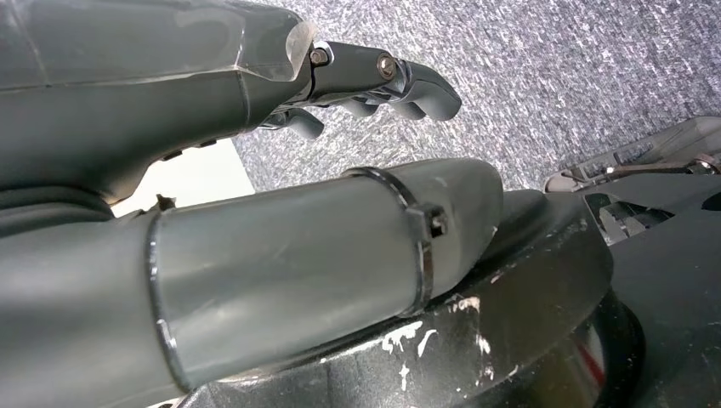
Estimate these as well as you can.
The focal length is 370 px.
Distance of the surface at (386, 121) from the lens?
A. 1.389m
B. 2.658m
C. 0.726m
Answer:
C
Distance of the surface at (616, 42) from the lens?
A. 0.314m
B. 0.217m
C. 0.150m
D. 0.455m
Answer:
D
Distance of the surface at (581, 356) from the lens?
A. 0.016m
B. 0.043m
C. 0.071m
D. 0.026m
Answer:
C
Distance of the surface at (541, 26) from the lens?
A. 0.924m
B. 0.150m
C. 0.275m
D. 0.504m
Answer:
D
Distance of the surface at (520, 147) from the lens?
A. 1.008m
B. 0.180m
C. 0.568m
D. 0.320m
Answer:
C
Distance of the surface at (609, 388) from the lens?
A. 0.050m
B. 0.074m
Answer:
B
